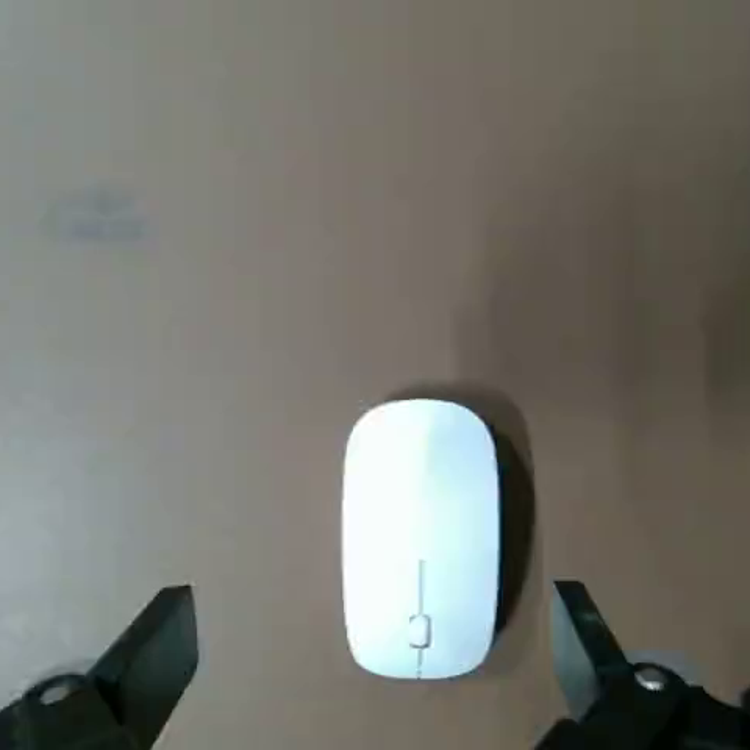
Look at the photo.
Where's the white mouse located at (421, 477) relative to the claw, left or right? right
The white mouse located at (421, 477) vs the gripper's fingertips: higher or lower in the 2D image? higher
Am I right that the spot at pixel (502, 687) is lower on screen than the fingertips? yes
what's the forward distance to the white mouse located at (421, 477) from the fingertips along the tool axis approx. 6.9 cm
